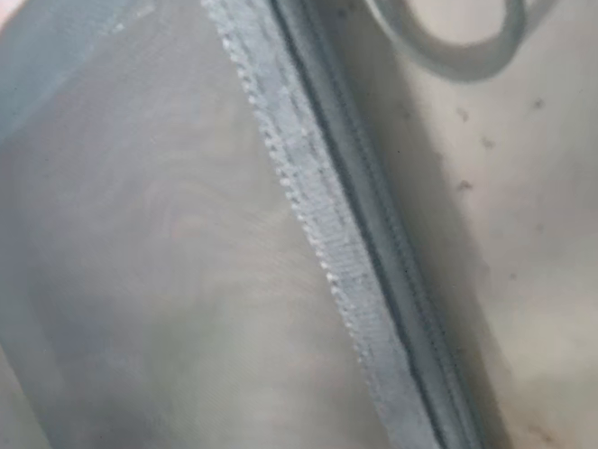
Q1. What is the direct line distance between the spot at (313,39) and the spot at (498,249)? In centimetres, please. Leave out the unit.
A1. 4

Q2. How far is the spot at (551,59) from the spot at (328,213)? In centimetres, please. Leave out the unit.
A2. 3

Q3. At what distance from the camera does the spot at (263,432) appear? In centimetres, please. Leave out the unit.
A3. 12

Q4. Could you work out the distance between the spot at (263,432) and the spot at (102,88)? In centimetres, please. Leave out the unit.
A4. 6

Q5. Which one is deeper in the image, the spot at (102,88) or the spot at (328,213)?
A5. spot at (102,88)

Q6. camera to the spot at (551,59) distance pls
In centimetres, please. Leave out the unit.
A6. 7

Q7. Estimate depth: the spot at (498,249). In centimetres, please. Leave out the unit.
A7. 8

